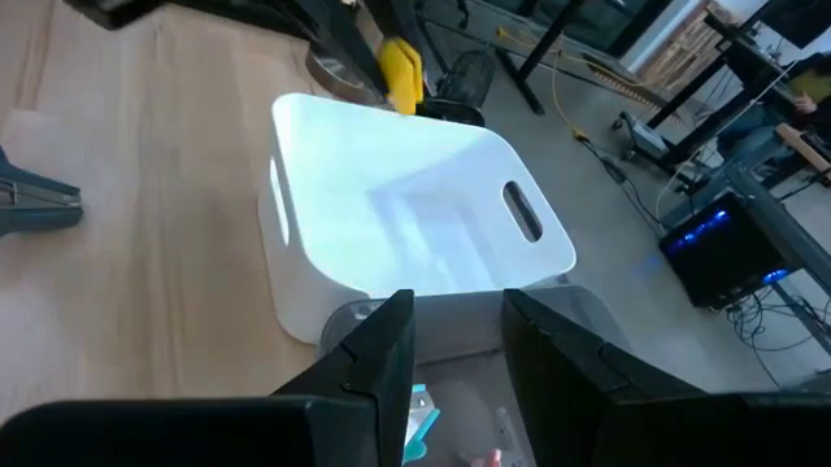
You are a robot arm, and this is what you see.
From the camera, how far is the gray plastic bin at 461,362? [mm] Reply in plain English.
Roughly 289 mm.

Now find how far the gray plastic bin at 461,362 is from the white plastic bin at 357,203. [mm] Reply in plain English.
roughly 145 mm

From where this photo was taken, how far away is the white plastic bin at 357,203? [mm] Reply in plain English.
That's 334 mm.

